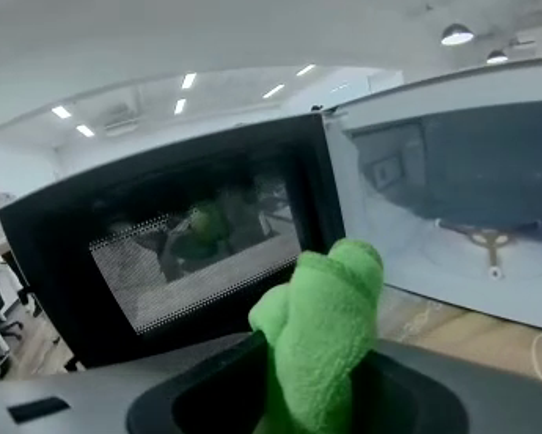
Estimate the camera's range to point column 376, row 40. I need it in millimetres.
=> 3319
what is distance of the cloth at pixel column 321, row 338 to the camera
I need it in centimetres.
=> 8.3
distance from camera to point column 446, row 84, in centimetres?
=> 14.3
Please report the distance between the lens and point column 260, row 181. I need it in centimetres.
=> 25.4
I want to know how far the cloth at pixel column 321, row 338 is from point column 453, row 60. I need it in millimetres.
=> 6723
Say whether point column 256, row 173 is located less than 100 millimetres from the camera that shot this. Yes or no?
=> No.
